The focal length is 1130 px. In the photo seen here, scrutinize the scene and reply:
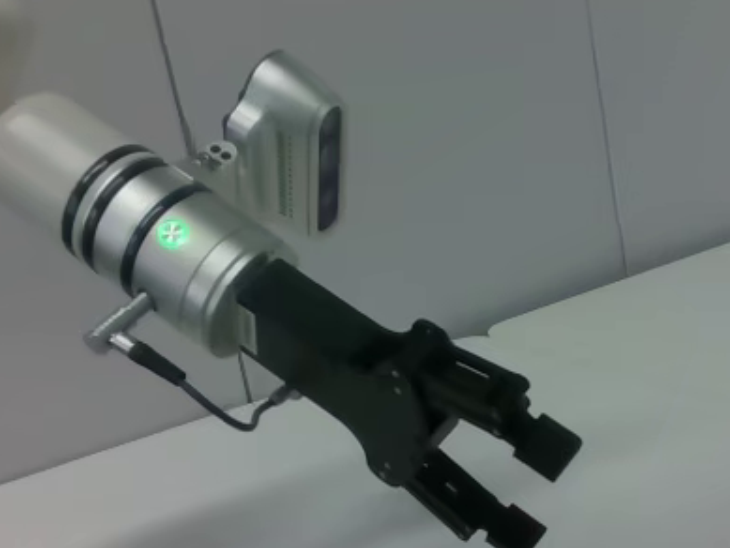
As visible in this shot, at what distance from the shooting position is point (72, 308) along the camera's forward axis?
86.3cm

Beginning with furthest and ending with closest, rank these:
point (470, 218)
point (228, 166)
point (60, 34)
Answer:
point (470, 218) > point (60, 34) > point (228, 166)

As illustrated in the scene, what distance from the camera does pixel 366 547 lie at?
1.983 feet

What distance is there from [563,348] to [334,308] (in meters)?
0.438

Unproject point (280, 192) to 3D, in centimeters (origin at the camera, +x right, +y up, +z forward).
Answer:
(-4.4, 4.3, 59.9)

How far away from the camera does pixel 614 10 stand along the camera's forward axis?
105.2 cm

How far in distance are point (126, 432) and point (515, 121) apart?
432mm

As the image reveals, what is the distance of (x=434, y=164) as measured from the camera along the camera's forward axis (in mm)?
986

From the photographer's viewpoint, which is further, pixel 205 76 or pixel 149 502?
pixel 205 76

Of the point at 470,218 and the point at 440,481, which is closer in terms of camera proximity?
the point at 440,481

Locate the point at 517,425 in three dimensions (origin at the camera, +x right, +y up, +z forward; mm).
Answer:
(63, -63, 466)

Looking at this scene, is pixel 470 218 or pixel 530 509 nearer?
pixel 530 509

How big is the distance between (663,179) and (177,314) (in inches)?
27.93

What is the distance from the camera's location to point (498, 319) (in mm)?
1028

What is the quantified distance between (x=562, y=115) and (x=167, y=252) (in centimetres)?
61.3

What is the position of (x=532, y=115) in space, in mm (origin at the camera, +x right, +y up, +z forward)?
(151, 143, 1025)

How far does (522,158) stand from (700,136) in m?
0.210

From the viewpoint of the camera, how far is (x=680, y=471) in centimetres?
60.7

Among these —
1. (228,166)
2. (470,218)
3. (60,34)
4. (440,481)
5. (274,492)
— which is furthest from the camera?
(470,218)

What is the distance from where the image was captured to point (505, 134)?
1.015m

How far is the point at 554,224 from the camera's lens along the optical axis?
1.048 meters

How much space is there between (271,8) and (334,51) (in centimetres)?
6.2

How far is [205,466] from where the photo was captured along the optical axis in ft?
2.588
